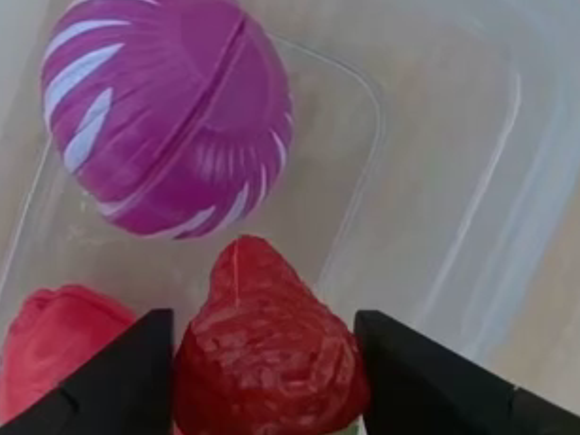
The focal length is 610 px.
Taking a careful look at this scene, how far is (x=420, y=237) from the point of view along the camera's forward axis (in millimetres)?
169

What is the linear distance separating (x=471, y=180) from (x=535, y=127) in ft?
0.069

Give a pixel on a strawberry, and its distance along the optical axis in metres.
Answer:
[271, 364], 0.089 metres

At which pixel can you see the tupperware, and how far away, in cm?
(514,97), 16.6 cm

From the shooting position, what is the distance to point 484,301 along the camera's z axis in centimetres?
17.5

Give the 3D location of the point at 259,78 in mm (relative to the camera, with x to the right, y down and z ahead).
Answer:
(-6, -27, 122)

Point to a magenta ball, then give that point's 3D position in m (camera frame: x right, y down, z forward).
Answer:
[165, 97], at (-0.023, -0.022, 0.112)

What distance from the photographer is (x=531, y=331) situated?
7.01 inches

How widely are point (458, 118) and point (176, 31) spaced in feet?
0.275

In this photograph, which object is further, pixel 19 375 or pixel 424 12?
pixel 424 12

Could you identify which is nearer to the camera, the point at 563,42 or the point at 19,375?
the point at 19,375

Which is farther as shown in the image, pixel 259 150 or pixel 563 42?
pixel 563 42

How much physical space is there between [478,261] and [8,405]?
125 mm

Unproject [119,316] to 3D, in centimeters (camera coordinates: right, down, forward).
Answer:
(-3.9, 2.3, 13.5)

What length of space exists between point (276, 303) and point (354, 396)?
18 mm

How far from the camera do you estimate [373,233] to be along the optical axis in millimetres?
167

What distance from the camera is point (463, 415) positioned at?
71mm

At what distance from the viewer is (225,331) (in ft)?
0.300

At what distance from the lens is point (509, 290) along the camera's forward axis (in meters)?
0.175

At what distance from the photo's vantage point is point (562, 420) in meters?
0.070
